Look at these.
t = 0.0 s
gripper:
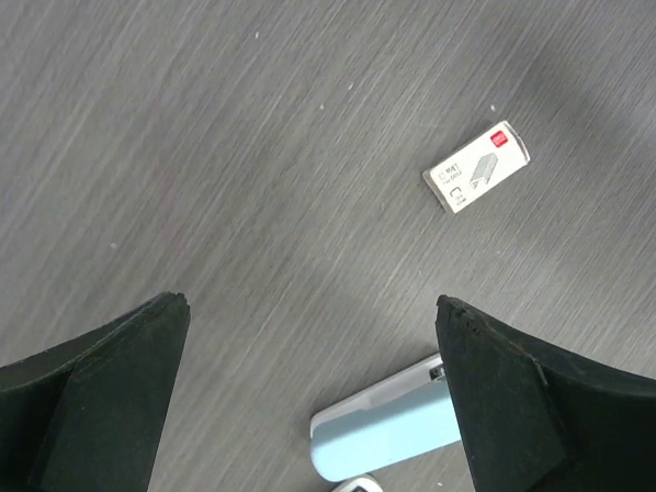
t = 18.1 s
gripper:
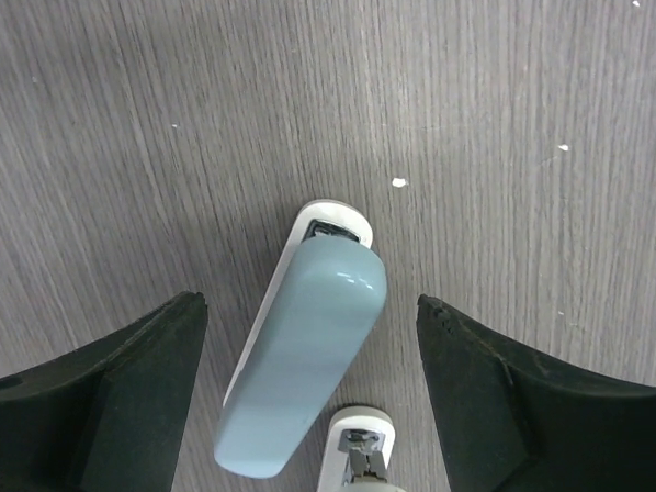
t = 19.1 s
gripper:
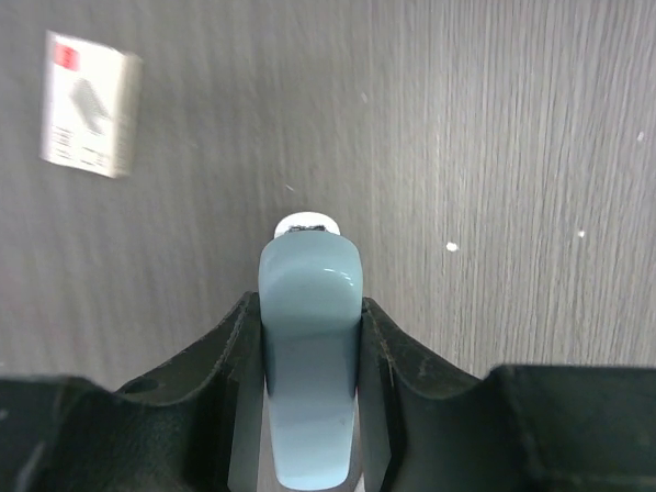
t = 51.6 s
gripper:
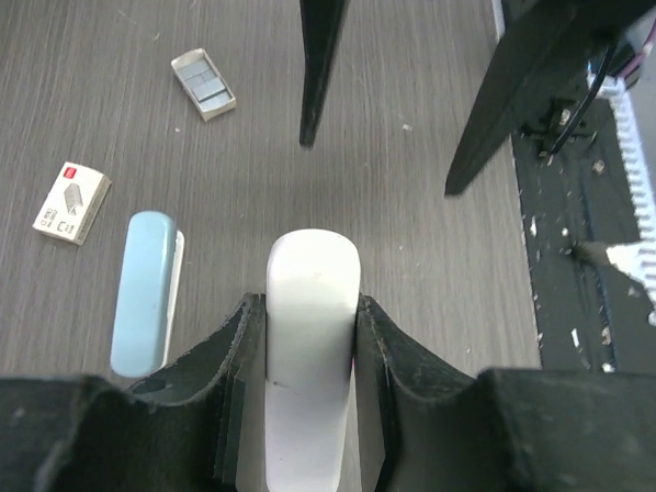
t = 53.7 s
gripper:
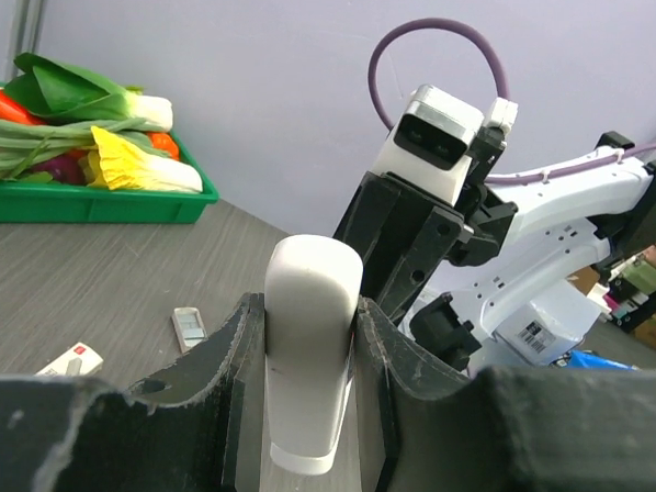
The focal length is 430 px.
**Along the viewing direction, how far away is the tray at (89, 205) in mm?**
Around 533 millimetres

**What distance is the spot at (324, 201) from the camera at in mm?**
Around 827 millimetres

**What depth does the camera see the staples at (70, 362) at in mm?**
Around 388 millimetres

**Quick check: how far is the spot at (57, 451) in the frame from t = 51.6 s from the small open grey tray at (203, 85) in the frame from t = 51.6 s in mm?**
Around 360 millimetres

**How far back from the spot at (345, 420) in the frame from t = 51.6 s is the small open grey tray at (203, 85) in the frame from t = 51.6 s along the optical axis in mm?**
Around 206 millimetres

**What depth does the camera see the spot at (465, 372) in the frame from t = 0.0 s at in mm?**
Around 121 millimetres

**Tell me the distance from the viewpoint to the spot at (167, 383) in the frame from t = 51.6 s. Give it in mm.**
Around 72 millimetres

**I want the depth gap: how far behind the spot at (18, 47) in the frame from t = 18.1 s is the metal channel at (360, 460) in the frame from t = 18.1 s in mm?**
Around 30 millimetres

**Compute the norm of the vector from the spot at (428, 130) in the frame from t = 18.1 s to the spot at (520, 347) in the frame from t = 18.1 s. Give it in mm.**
Around 88 millimetres

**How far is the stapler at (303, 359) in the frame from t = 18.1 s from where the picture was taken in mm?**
Around 126 millimetres

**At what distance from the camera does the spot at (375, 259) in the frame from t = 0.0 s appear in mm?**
Around 274 millimetres

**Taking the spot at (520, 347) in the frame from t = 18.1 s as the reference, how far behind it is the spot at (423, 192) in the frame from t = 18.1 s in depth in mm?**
Around 67 millimetres

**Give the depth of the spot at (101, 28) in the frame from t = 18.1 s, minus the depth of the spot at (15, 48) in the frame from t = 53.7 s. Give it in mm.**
-555 millimetres

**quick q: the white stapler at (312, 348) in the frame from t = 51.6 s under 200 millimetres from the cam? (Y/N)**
Y

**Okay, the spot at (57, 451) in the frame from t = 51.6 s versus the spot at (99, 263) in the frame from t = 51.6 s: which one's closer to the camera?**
The spot at (57, 451) in the frame from t = 51.6 s

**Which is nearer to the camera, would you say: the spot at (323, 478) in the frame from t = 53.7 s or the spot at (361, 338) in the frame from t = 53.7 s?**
The spot at (361, 338) in the frame from t = 53.7 s

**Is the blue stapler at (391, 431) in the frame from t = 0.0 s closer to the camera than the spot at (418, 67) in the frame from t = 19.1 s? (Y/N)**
N

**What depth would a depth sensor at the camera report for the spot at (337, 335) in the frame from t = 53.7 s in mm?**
Around 130 millimetres

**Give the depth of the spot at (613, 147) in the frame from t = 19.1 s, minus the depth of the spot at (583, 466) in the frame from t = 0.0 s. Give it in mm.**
130 millimetres

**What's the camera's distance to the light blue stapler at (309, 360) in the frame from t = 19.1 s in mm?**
Around 122 millimetres

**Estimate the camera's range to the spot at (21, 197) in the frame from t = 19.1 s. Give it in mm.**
Around 209 millimetres

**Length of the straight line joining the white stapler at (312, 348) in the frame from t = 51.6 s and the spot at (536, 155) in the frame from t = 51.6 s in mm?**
Around 339 millimetres

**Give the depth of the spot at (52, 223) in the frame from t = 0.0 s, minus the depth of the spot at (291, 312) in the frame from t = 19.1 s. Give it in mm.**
142 millimetres

